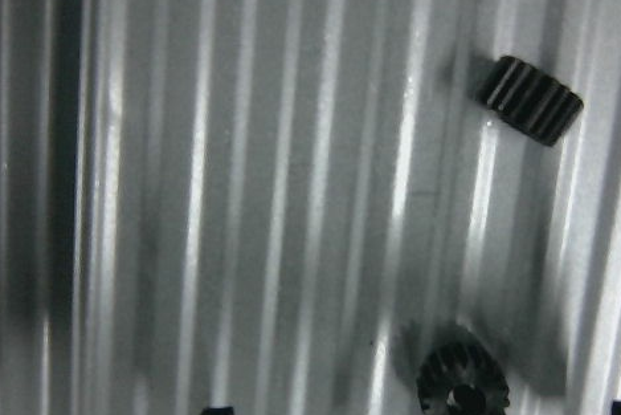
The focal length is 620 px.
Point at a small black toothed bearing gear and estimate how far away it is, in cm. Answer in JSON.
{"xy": [464, 389], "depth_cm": 14.9}
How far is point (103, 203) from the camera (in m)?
0.151
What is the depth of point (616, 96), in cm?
14.7
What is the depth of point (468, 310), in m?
0.156
